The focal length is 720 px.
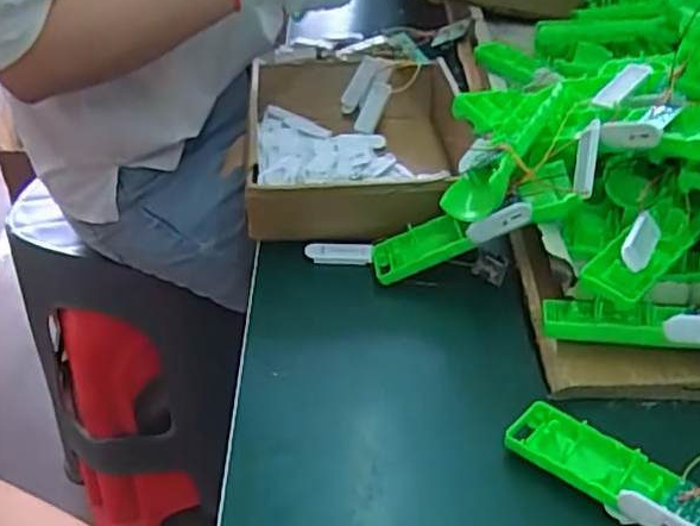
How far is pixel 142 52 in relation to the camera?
0.744 meters

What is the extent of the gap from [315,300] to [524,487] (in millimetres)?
225

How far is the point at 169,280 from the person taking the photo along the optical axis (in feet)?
2.963

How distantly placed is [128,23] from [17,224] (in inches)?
16.34

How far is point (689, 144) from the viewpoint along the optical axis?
52.3 cm

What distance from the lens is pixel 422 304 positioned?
58.1cm

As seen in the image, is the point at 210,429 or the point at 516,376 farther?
the point at 210,429

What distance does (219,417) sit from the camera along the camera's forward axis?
103.7cm

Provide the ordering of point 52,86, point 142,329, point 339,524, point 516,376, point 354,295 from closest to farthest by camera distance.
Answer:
point 339,524, point 516,376, point 354,295, point 52,86, point 142,329

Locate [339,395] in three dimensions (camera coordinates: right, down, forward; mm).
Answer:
(-7, 92, 488)

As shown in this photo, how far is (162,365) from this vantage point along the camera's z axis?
1.011m

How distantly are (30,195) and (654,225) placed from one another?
32.56 inches

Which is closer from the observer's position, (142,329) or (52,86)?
(52,86)

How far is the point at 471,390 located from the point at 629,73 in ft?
0.975

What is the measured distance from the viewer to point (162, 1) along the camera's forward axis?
716 millimetres

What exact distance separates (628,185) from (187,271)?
510 millimetres

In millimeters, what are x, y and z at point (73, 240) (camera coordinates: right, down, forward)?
(-363, -24, 966)

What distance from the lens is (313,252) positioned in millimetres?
630

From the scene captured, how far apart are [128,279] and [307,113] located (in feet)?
1.062

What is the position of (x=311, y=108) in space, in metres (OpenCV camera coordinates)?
(-0.041, -0.157, 0.810)

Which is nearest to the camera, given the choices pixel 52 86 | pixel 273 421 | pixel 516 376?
pixel 273 421

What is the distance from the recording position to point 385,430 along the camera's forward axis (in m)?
0.470

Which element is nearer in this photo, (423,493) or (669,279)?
(423,493)
